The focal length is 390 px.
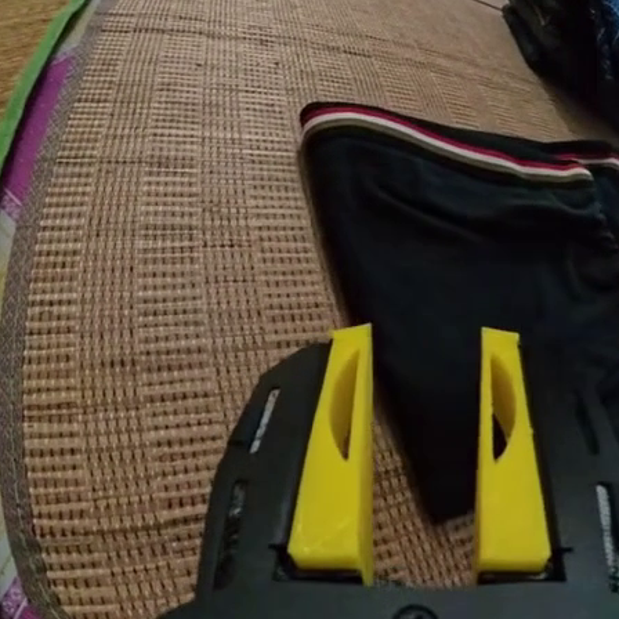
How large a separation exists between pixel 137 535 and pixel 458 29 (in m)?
0.678

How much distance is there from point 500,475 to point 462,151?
0.920 feet

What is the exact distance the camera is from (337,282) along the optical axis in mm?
249

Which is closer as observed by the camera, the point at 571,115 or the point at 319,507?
the point at 319,507

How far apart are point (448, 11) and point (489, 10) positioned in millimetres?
176

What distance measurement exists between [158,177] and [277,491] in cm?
23.6

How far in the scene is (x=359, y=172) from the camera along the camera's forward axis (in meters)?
0.258

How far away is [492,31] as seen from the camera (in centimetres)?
51.5

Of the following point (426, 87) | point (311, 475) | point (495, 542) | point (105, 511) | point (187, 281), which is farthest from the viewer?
point (426, 87)

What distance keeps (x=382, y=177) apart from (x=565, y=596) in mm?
260

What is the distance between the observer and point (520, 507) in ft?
0.197

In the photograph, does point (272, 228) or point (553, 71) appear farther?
point (553, 71)

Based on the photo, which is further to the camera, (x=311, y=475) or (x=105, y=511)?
(x=105, y=511)

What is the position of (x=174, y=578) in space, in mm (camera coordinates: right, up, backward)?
(-72, -122, -157)

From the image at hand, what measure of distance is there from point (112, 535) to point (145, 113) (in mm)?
273

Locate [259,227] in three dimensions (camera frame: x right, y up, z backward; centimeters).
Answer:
(-3.4, 5.2, -25.4)

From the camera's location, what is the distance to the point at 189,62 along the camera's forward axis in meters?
0.307

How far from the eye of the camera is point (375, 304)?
8.86 inches

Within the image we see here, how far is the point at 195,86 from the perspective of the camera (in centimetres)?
29.7

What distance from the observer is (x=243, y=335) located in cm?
22.2

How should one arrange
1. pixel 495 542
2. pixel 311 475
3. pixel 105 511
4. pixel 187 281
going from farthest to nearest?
pixel 187 281 → pixel 105 511 → pixel 311 475 → pixel 495 542

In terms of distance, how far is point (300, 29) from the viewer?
36.7 centimetres

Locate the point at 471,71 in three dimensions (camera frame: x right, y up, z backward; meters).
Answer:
(0.187, 0.311, -0.416)
